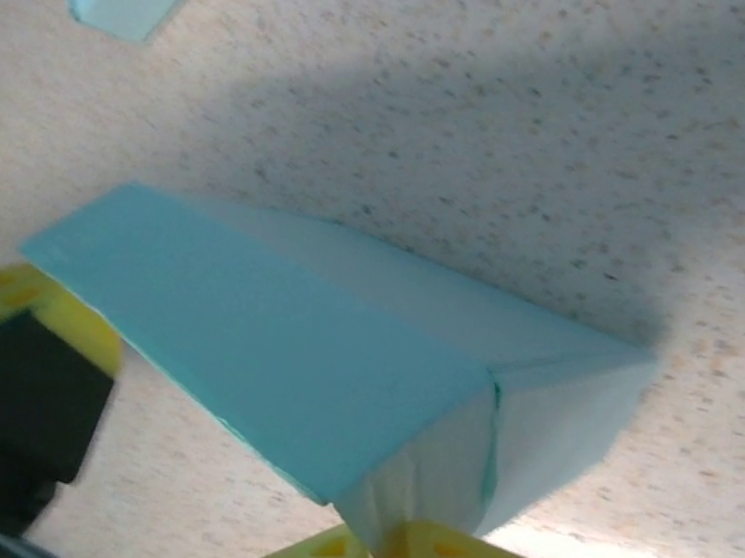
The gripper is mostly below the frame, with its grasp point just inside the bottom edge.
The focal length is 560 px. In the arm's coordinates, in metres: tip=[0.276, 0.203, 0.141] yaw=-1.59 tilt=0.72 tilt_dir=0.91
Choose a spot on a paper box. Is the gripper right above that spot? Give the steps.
Paper box: pixel (406, 390)
Spot straight below the gripper: (469, 500)
Gap right in the image ~ 0.002 m
Gap up in the image ~ 0.026 m
Image right, in the arm's axes = (cos(yaw), sin(yaw)) = (cos(-1.59), sin(-1.59)) = (-0.019, -1.000)
Image up, in the arm's axes = (-sin(yaw), cos(yaw)) = (1.000, -0.019)
Move = gap right * image right + gap up * image up = 0.002 * (-0.019, -1.000) + 0.026 * (1.000, -0.019) = (0.026, -0.002) m
Target = tip + move = (0.276, 0.203) + (0.026, -0.002) = (0.302, 0.201) m
Length of the move = sqrt(0.026**2 + (-0.002)**2) = 0.026 m
Lined up (within 0.02 m)? 0.026 >= 0.02, so no
